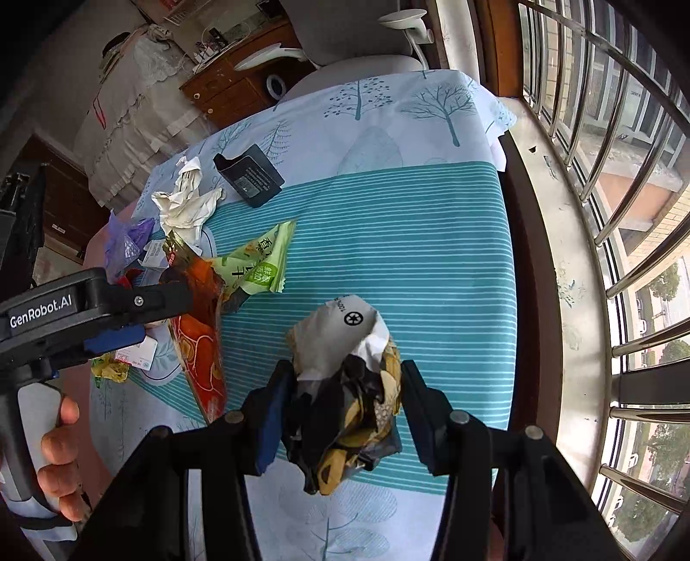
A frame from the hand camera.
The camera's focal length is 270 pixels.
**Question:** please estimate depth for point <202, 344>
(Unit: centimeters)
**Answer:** 14.9

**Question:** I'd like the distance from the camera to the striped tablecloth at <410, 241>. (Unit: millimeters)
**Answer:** 171

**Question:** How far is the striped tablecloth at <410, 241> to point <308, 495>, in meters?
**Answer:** 0.185

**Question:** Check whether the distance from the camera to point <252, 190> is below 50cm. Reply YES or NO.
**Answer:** YES

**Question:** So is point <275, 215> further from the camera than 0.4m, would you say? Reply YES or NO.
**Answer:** NO

